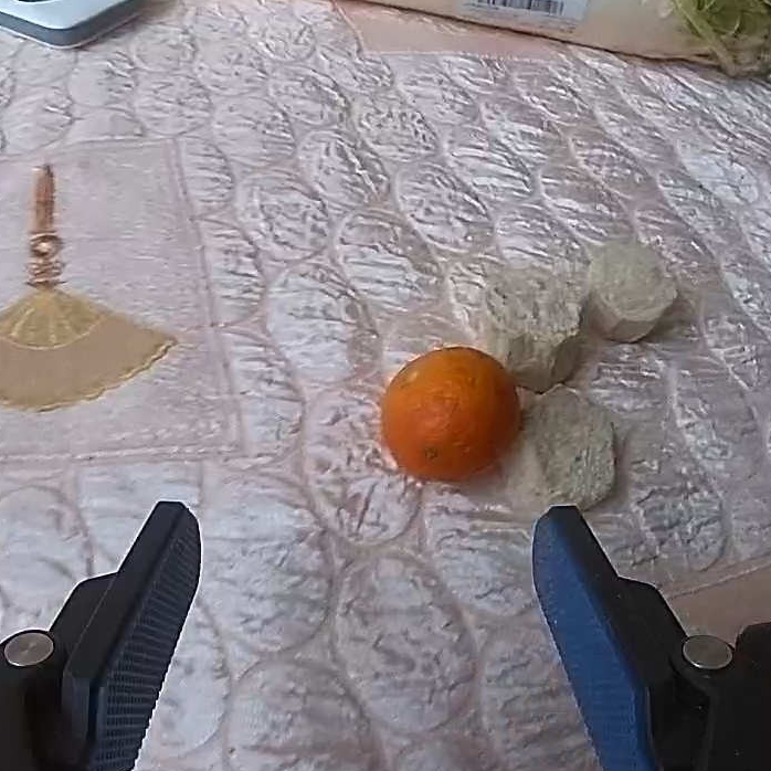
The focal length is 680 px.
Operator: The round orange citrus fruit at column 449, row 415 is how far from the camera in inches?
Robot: Approx. 6.0 in
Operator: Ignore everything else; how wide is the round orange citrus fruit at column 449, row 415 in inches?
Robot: Approx. 1.3 in
